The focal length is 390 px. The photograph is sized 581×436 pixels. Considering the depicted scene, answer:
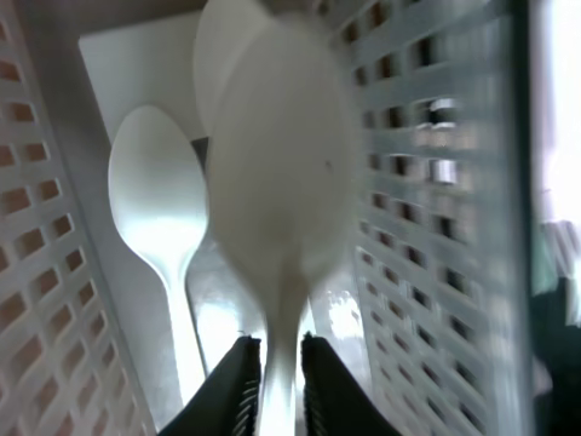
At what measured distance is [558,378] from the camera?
208 mm

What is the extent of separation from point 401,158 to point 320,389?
7.3 centimetres

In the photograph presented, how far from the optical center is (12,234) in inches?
4.23

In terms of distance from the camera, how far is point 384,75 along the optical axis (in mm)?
115

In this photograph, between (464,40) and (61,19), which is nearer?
(464,40)

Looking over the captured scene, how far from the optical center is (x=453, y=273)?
10.4cm

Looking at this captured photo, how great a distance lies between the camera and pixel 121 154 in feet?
0.493

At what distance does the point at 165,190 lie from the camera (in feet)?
0.509

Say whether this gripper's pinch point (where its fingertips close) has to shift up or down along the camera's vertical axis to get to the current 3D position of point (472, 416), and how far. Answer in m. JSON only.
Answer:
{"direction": "down", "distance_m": 0.022}

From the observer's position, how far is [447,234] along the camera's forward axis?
0.337 ft

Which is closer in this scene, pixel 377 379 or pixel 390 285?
pixel 390 285

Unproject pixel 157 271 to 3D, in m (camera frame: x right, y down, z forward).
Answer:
(-0.055, 0.022, 0.162)

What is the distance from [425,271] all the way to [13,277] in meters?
0.117

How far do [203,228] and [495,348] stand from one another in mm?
110

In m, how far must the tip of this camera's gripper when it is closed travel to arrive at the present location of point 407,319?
0.062

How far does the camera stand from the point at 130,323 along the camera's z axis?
0.533ft

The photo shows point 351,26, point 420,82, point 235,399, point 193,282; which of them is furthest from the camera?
point 193,282

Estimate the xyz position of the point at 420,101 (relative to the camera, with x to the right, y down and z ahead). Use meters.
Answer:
(0.033, -0.030, 0.101)

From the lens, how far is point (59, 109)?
5.63 inches

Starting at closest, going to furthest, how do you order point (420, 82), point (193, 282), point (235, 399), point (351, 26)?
1. point (235, 399)
2. point (420, 82)
3. point (351, 26)
4. point (193, 282)

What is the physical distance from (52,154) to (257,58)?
0.082 m

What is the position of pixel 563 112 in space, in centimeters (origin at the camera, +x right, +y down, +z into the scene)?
(11.7, -4.6, 17.2)

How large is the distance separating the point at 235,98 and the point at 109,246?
0.254 feet

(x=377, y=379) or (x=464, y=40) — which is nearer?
(x=464, y=40)

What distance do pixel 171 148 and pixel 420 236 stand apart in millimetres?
98

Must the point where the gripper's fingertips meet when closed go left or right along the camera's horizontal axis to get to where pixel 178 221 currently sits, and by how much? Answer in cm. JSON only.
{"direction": "left", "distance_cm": 4.1}

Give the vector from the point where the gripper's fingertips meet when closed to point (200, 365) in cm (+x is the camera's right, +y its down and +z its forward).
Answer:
(-3.6, 3.2, 8.0)
